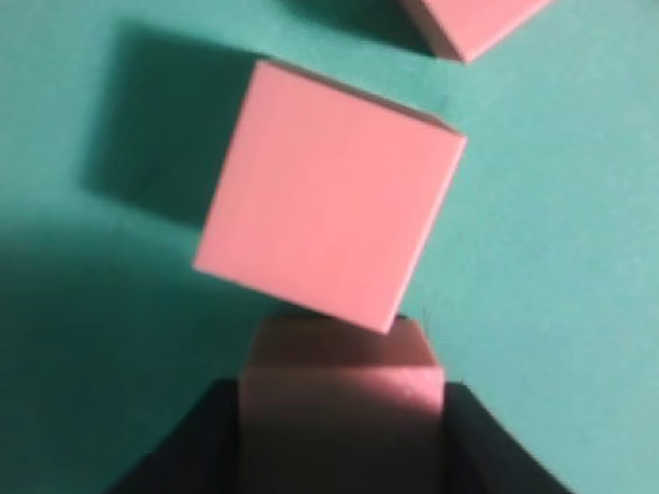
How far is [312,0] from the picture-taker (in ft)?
0.376

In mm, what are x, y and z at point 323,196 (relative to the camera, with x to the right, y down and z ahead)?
(-1, -7, 93)

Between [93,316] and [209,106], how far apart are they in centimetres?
4.5

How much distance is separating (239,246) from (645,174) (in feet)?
0.246

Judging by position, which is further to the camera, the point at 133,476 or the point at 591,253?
the point at 591,253

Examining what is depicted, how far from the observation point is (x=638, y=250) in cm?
12.6

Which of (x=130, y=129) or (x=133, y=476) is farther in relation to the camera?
(x=130, y=129)

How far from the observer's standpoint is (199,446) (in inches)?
3.67

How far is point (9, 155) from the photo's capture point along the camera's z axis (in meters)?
0.122

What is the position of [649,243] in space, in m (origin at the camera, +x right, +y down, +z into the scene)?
(0.058, -0.001, 0.126)

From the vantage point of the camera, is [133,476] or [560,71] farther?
[560,71]

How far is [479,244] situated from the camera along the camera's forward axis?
126 mm

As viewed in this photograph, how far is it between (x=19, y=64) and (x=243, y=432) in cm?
7.2

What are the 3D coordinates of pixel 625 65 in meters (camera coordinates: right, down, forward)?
(0.051, -0.031, 0.117)

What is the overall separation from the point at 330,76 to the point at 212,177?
0.027 meters

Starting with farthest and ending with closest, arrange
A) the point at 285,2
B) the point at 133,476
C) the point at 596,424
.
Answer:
the point at 596,424 > the point at 285,2 > the point at 133,476

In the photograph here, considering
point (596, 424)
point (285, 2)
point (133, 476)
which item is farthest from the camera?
point (596, 424)

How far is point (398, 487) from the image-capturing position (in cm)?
10.4

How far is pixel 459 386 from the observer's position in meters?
0.114

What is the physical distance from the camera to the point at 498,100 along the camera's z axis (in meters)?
0.119

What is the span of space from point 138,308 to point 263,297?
0.076ft

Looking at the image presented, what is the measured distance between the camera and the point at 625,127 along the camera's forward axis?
12.0cm

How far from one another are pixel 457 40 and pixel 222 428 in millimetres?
62
